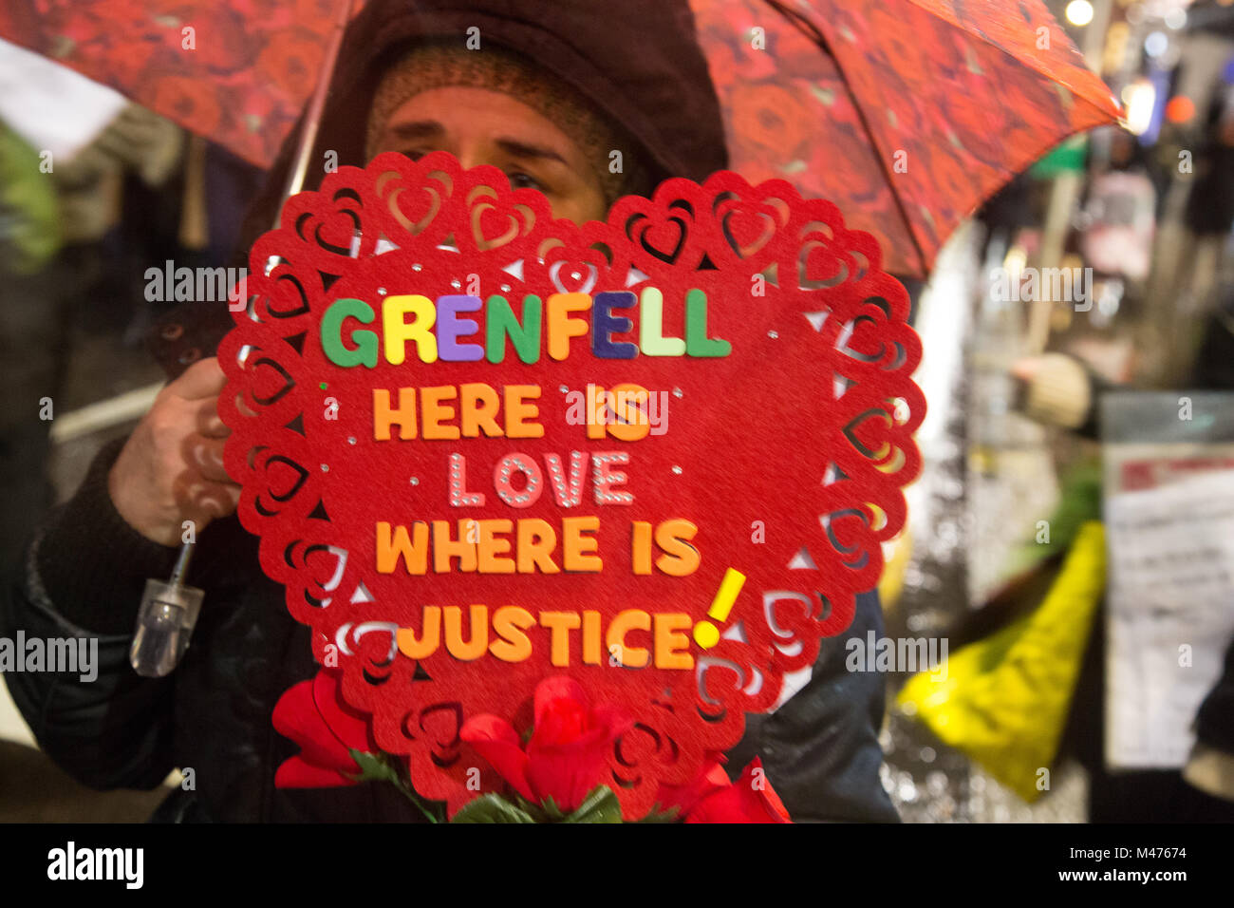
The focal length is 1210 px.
(1) how long the word grenfell at (x=514, y=331) is? Report lengths in inches.
Solution: 8.3 in
(2) More than 2 in wide: is that true of the clear plastic object at (x=165, y=621)?
Solution: nope
(3) Compute the norm of the vector from the bouquet of roses at (x=518, y=759) to the clear plastic object at (x=165, y=621). Report lengths in inches.
Solution: 8.5 in
